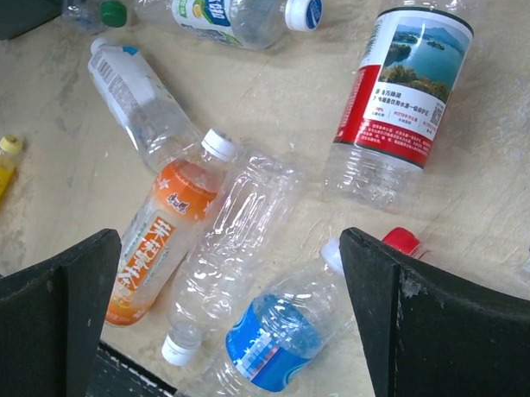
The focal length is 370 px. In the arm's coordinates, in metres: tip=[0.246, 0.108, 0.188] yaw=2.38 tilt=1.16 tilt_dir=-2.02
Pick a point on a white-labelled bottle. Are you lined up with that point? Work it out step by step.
White-labelled bottle: at (420, 40)
Where the gripper would land if lowered straight down: (363, 244)
Gap right in the image ~ 0.062 m
Gap up in the image ~ 0.119 m
Image right, in the arm's axes = (cos(yaw), sin(yaw)) = (cos(2.38), sin(2.38)) = (-0.724, 0.690)
Image up, in the arm's axes = (-sin(yaw), cos(yaw)) = (-0.690, -0.724)
Move = gap right * image right + gap up * image up = 0.062 * (-0.724, 0.690) + 0.119 * (-0.690, -0.724) = (-0.127, -0.043) m
New position = tip + move = (0.246, 0.108) + (-0.127, -0.043) = (0.119, 0.065) m
Length of the move = sqrt((-0.127)**2 + (-0.043)**2) = 0.134 m
Lined up (within 0.02 m)? 0.134 >= 0.02, so no
